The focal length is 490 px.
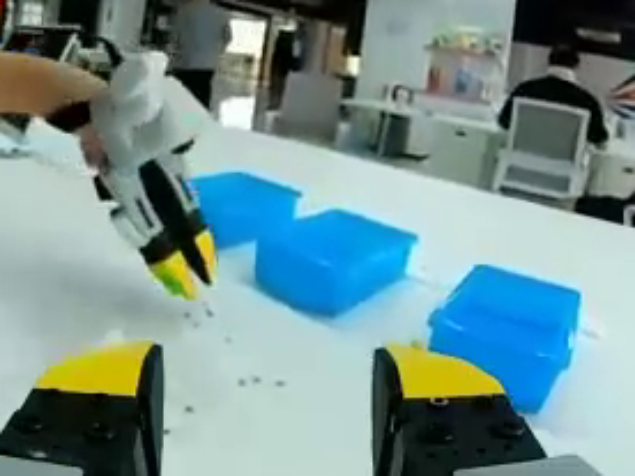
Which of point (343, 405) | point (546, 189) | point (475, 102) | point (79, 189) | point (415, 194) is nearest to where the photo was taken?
point (343, 405)

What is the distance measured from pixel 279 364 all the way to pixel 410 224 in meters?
0.470

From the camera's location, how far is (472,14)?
3.763 metres

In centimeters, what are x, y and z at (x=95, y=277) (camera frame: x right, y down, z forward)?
(-21.8, 4.7, 45.3)

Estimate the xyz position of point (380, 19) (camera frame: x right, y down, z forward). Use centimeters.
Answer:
(69.4, -221.9, 464.9)

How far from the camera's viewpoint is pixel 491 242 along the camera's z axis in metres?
0.772

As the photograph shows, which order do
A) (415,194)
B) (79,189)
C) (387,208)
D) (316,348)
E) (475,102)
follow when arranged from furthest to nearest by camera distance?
(475,102) → (415,194) → (387,208) → (79,189) → (316,348)

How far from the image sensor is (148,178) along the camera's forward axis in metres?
0.397

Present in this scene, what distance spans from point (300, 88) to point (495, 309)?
329.0cm

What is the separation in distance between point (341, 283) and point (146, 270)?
204 mm

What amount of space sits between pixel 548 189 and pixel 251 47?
331.9 cm

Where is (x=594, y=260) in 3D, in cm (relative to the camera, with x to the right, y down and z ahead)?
(46.5, 6.4, 73.3)

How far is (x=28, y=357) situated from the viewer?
12.29 inches

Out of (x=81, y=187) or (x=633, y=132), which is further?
(x=633, y=132)

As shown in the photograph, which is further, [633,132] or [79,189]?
[633,132]

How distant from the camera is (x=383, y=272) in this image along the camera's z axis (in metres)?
0.529

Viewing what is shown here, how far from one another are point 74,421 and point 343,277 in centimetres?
38.7

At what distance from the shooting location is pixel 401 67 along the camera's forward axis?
4.662 metres

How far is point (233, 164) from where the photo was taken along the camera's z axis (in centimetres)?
102.6

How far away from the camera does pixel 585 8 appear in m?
4.368

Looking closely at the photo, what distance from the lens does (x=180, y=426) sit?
0.297 m

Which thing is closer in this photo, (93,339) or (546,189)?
(93,339)

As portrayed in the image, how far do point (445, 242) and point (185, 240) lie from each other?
0.454 m
